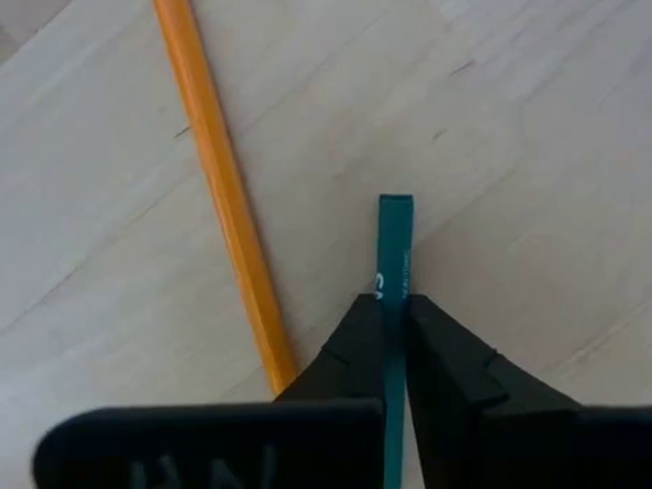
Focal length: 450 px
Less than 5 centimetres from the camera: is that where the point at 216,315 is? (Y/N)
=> N
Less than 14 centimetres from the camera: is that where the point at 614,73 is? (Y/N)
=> Y
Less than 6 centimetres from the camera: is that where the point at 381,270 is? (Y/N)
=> N
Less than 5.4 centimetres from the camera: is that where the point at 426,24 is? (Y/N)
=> N
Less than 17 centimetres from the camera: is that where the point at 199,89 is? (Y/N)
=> Y
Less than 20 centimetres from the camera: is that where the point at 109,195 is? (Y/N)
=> Y
